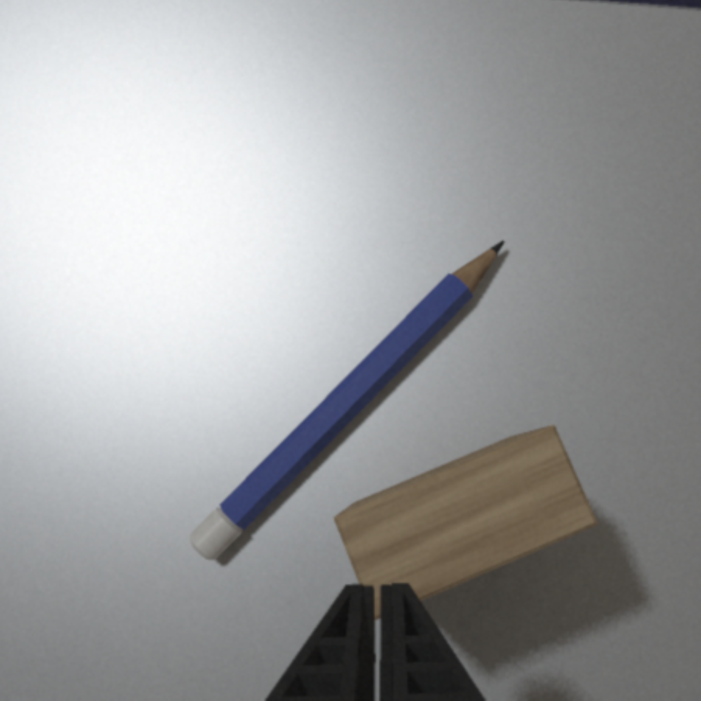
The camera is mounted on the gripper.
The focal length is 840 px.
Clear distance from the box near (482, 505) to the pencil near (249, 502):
0.016m
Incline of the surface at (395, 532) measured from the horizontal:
0 degrees
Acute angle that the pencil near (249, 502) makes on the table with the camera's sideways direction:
45 degrees
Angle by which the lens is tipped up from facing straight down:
8 degrees
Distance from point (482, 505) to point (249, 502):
0.082m
